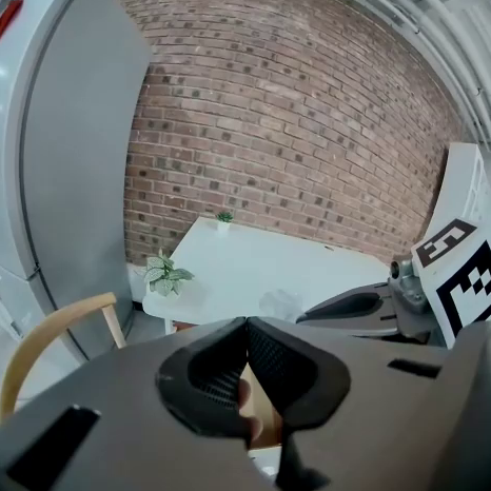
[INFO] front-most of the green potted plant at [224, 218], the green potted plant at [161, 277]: The green potted plant at [161, 277]
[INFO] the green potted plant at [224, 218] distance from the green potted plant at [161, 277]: 0.442 m
